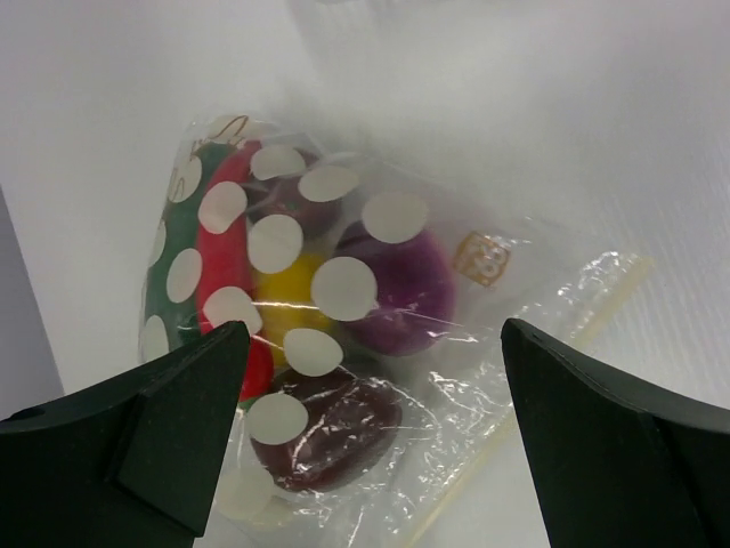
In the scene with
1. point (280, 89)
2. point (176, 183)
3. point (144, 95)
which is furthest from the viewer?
point (144, 95)

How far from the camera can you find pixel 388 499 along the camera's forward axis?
29.8cm

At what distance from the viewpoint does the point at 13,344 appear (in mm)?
487

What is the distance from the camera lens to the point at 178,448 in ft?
0.325

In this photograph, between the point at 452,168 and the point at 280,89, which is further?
the point at 280,89

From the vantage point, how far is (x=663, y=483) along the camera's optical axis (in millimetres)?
66

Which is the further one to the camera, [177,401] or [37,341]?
[37,341]

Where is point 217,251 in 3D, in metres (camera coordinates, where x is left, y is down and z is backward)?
(0.076, -0.011, -0.221)

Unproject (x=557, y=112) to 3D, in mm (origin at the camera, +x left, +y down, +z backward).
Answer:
(-98, -86, -233)

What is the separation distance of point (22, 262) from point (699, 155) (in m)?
0.586

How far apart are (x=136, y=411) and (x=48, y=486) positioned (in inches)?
0.84

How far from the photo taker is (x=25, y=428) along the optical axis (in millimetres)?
60

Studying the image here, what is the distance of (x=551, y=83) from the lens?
0.233 meters

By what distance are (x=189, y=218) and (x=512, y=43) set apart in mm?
198

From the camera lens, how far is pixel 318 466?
0.758 feet

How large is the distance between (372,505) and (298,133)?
0.258 metres

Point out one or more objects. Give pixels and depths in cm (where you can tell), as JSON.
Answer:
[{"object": "pale closure strip", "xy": [598, 319]}, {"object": "red strip", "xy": [222, 246], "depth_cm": 22.0}]

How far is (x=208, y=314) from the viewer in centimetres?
21.7
